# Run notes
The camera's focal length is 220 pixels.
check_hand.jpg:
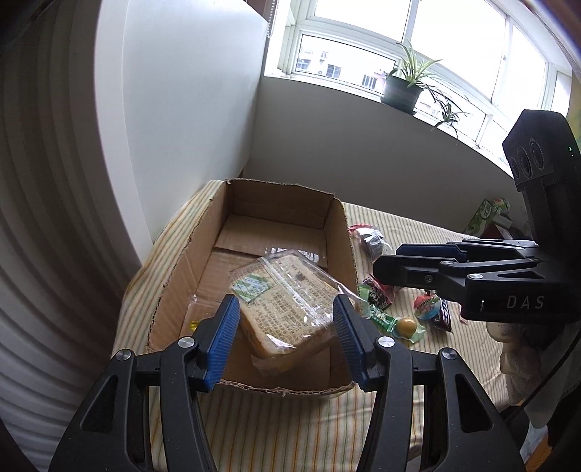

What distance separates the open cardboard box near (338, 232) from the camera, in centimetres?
Looks like 27.6 cm.
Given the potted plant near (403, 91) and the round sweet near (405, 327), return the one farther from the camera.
The potted plant lies farther out.
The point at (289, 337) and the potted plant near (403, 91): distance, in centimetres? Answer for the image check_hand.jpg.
Straight line: 79.0 cm.
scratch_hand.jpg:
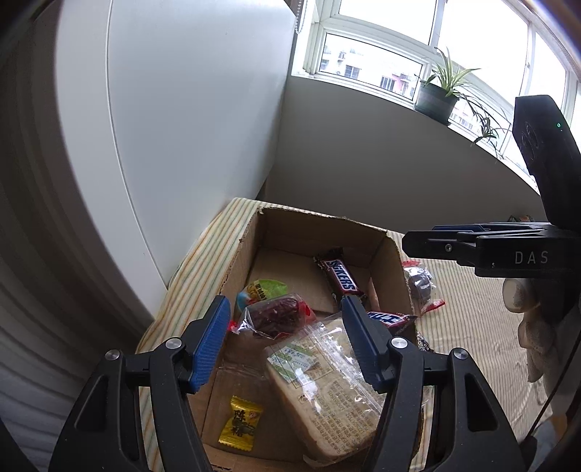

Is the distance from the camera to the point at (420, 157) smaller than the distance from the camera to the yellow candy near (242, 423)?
no
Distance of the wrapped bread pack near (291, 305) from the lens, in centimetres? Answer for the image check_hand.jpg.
Its depth is about 16.4 cm.
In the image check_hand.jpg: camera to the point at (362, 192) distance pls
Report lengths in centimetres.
The camera is 81.6 cm from the point at (362, 192).
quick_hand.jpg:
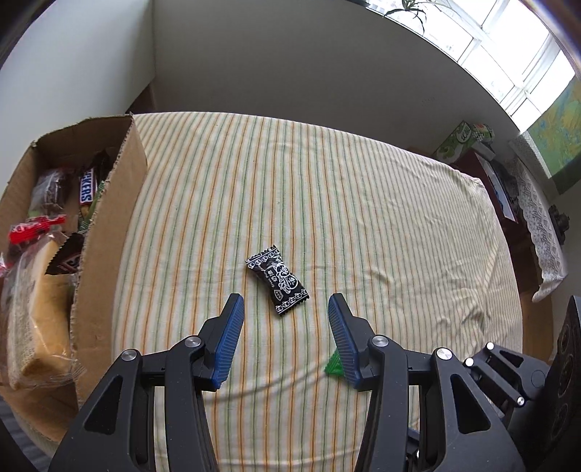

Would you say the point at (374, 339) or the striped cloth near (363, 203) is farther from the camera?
It would be the striped cloth near (363, 203).
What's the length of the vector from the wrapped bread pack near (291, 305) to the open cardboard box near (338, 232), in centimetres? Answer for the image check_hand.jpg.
I'd say 14.1 cm.
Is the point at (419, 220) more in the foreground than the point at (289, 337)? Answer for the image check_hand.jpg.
no
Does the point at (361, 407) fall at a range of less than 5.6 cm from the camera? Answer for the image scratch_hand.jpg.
no
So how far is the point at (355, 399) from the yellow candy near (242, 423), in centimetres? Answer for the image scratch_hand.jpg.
Around 8.9 cm, point to point.
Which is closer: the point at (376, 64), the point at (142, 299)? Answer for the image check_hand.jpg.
the point at (142, 299)
